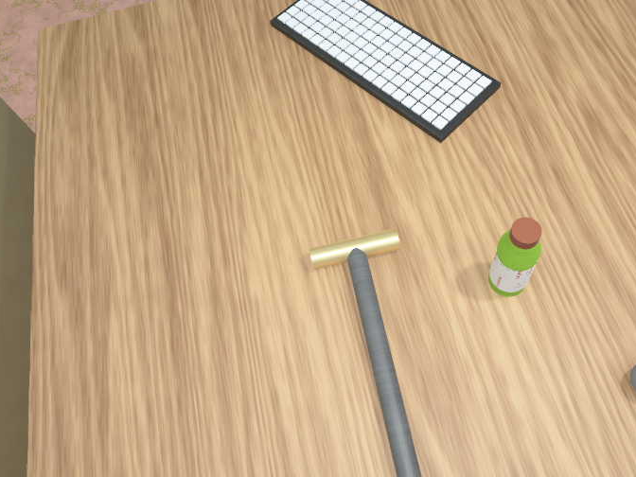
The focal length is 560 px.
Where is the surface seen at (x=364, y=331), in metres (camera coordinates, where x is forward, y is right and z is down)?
(0.643, 0.054, 0.107)

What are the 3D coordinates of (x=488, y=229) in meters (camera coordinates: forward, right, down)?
(0.698, 0.216, -0.011)

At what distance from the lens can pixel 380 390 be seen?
0.61 meters

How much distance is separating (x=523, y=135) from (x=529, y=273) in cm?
24.1

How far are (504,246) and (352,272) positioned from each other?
18.6 cm

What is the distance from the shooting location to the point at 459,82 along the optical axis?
790 millimetres

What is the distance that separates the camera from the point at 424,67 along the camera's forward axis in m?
0.81

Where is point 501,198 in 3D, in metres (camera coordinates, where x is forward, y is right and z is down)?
(0.716, 0.238, -0.052)

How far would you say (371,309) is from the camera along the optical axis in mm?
647

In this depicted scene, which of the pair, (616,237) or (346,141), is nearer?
(616,237)

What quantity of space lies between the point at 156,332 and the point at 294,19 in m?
0.53

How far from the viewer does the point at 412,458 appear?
570 mm

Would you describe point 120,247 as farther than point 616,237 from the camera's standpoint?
Yes

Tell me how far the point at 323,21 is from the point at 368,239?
39.9 cm

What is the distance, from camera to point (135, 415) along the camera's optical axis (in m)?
0.66

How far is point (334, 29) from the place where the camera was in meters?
0.87

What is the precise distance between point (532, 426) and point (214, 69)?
680 mm

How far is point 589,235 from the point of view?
0.68 meters

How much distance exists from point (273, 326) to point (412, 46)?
18.35 inches

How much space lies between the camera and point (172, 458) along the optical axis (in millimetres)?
630
